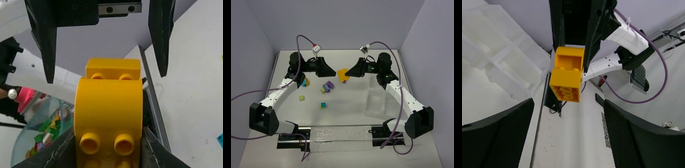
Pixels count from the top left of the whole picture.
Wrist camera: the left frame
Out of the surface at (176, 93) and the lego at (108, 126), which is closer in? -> the lego at (108, 126)
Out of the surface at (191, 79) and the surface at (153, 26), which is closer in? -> the surface at (153, 26)
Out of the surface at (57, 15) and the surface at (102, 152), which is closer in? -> the surface at (102, 152)
